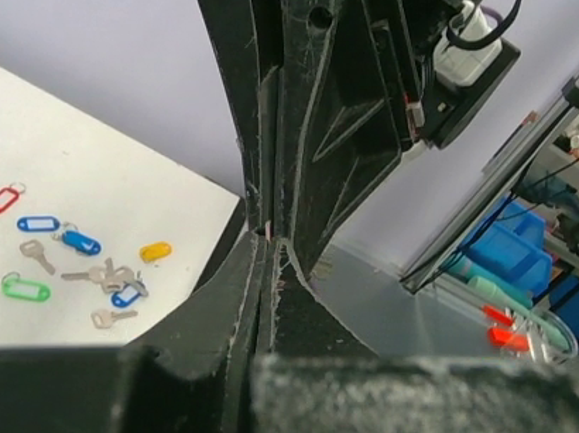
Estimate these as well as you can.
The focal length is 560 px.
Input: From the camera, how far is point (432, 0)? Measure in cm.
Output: Maybe 29.5cm.
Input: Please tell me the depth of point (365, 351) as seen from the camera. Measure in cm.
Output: I'd say 7.8cm.
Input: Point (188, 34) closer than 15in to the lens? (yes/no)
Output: no
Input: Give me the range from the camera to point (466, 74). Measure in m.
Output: About 0.477m.
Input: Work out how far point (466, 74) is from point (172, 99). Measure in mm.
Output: Roughly 532mm.
